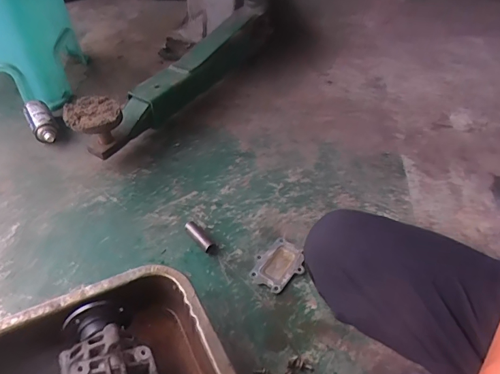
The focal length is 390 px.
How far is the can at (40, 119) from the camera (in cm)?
105.2
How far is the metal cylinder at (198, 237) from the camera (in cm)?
84.6
